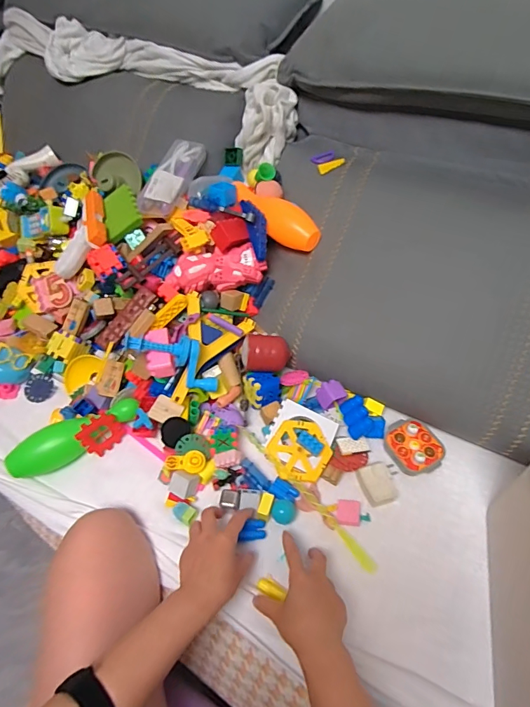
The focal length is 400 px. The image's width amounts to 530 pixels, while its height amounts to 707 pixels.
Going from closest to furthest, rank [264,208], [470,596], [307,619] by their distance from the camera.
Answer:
[307,619] → [470,596] → [264,208]

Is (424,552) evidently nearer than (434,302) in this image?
Yes

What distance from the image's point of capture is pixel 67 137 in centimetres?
84.4

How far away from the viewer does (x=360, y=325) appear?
66.5cm

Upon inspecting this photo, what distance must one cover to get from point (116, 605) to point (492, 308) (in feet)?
2.140

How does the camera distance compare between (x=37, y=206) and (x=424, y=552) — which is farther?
(x=37, y=206)

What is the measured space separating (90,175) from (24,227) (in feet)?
0.540

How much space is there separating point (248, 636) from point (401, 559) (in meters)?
0.224

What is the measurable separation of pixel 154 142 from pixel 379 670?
93.7 cm

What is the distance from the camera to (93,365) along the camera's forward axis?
69.7 centimetres

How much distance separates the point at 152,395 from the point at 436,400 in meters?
0.458

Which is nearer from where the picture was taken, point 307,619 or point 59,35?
point 307,619

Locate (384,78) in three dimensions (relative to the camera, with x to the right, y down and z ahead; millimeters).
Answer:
(196, -451, 654)

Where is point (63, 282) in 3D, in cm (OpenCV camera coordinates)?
(-36.1, -12.7, 71.6)

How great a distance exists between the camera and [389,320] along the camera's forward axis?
65.4cm

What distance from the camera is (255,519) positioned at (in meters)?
0.570

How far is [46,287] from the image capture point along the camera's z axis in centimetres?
71.4

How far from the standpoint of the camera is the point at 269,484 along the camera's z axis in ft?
1.956

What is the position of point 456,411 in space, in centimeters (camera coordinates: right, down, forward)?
(29.9, 9.0, 62.1)

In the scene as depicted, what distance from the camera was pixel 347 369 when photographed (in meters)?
0.676

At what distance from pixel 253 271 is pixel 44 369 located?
412 millimetres

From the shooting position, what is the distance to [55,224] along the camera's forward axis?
0.715 metres

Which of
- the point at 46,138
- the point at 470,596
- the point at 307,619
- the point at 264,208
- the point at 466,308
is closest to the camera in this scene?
the point at 307,619
